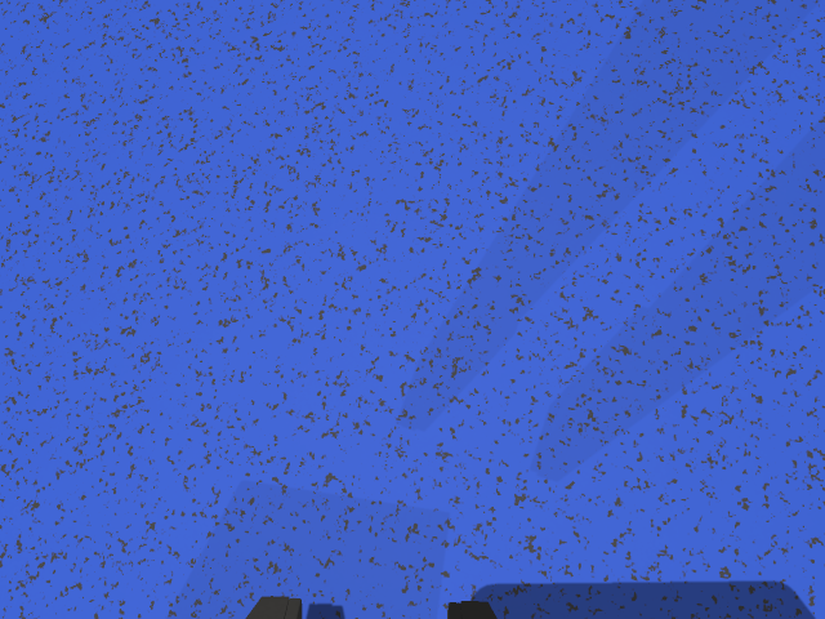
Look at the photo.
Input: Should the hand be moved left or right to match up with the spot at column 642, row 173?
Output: right
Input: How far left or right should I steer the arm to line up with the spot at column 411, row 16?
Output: right: 6 mm
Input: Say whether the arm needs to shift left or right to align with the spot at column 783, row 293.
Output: right
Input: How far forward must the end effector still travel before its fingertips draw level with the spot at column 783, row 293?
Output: 42 mm
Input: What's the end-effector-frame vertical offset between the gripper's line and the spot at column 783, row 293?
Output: up: 47 mm
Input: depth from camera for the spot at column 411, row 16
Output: 180 mm
